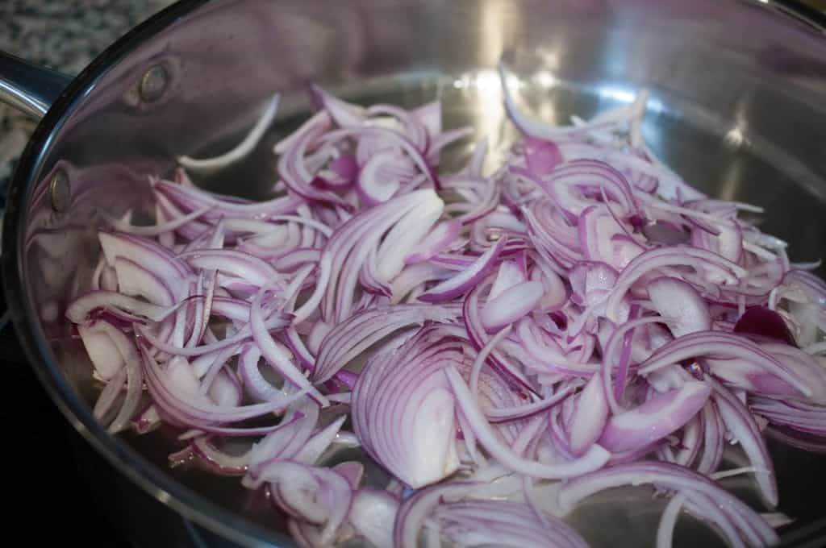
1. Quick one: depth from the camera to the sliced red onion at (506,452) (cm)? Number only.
40.7
